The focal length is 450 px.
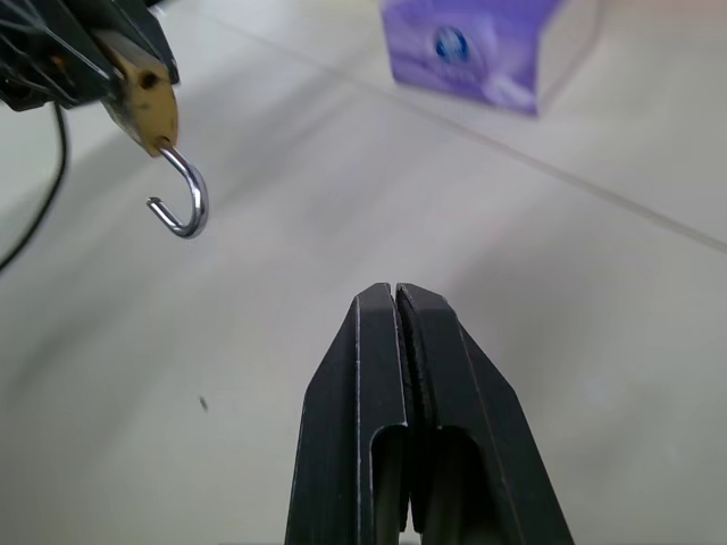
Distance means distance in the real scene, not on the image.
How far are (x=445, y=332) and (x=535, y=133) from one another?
0.241 metres

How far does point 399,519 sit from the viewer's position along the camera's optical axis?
0.201ft

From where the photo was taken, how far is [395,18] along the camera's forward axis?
0.314 meters

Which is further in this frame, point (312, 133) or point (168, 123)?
point (312, 133)

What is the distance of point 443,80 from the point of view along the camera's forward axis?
0.318 meters

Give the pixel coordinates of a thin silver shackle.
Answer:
(200,202)

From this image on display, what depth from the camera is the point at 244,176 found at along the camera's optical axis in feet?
1.093

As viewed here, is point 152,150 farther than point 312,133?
No

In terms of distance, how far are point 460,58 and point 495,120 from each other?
0.052 metres

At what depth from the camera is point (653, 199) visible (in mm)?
226

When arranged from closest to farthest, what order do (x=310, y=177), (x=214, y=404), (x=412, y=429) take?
(x=412, y=429) < (x=214, y=404) < (x=310, y=177)

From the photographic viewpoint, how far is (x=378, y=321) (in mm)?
76

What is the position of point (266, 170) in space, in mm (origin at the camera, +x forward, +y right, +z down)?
(330, -67, -76)

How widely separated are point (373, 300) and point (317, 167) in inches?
9.88

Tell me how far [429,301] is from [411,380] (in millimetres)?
18

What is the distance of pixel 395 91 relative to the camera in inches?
13.36

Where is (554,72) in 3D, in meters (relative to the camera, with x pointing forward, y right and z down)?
(0.292, 0.131, -0.134)

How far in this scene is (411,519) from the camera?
7.0cm
